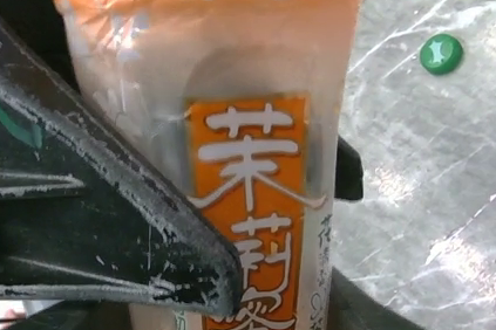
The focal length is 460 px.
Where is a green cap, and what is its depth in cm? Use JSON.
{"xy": [442, 49], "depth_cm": 35.8}
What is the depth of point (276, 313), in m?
0.099
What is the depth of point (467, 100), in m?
0.353
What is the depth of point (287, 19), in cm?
7.8
